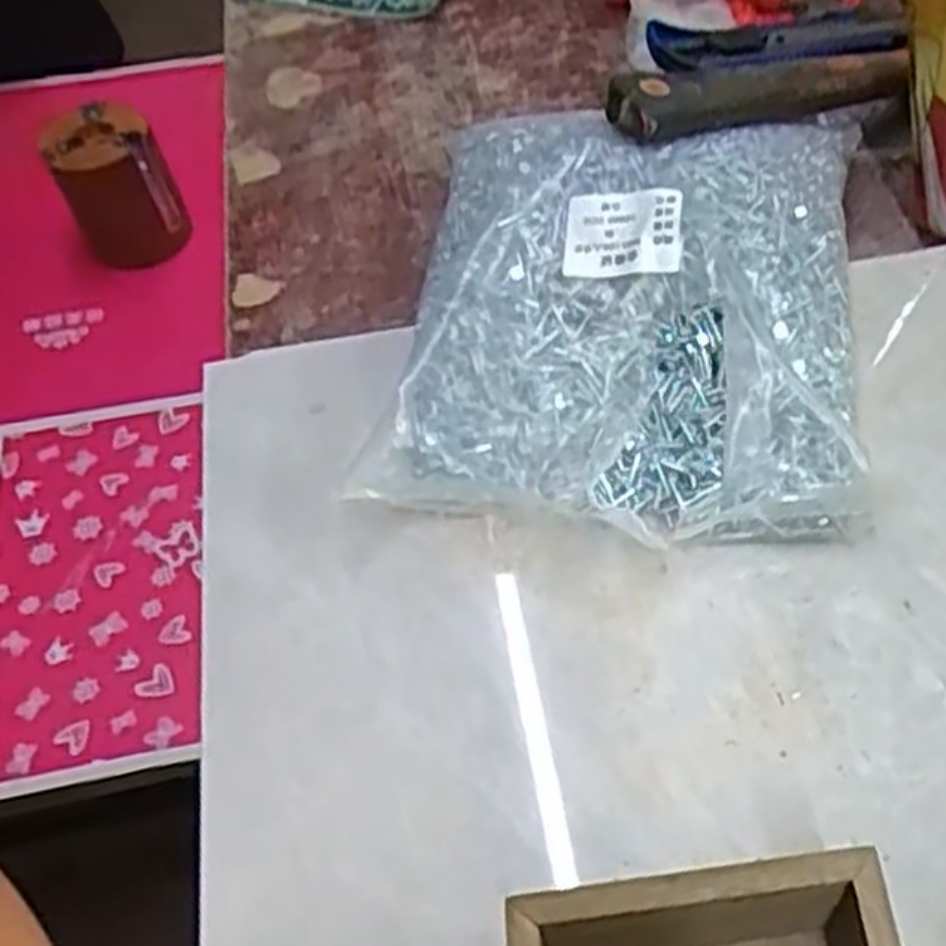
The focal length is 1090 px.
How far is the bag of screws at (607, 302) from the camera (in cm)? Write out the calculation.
Edges: (353, 468), (866, 468)
Physical size ≈ 21.7 cm
Size in pixels = 866 − 353 = 513 px
Distance from the camera = focal length × physical size ÷ size in pixels = 1090 × 21.7 ÷ 513 = 46.1 cm
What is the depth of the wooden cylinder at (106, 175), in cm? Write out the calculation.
Edges: (79, 105), (159, 264)
Physical size ≈ 13.7 cm
Size in pixels = √((159 − 79)² + (264 − 105)²) = 178 px
Distance from the camera = focal length × physical size ÷ size in pixels = 1090 × 13.7 ÷ 178 = 83.9 cm
